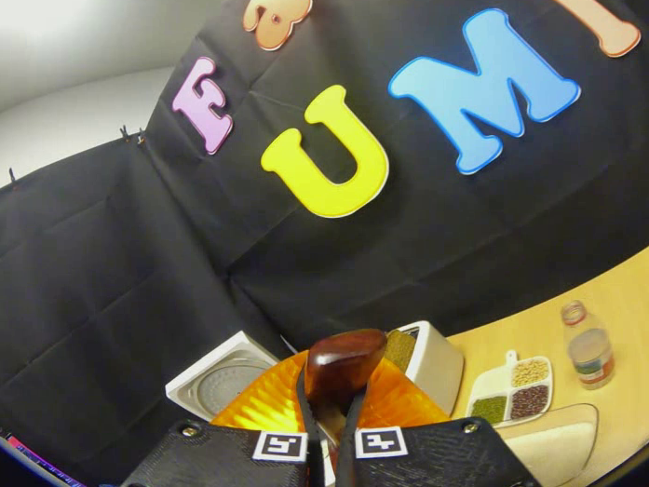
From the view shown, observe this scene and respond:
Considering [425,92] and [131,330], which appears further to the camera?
[131,330]

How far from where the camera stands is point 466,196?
0.590 meters

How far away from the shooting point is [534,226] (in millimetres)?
534

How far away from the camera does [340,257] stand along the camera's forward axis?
0.822 metres

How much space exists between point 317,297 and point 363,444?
86.0cm

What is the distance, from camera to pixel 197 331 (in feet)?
3.290

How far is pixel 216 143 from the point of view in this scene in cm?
87.1

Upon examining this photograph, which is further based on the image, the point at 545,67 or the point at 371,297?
the point at 371,297

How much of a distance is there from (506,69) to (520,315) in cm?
60.1

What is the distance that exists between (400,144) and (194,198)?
0.722 meters

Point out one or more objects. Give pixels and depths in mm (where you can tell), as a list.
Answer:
- lid (221, 385): 501 mm
- small jar (589, 347)
- white chopstick holder (429, 364): 465 mm
- spoon (339, 364): 91 mm
- white rice box (558, 440)

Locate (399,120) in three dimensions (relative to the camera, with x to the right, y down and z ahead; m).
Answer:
(0.166, -0.303, 0.590)

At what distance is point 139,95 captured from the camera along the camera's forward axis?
198.2 centimetres

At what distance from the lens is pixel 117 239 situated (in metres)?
0.987

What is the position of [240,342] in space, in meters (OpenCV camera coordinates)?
(-0.141, 0.192, 0.471)

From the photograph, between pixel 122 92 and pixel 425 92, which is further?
pixel 122 92

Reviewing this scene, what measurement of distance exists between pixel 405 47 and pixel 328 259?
652mm

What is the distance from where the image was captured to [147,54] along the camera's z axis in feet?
5.781
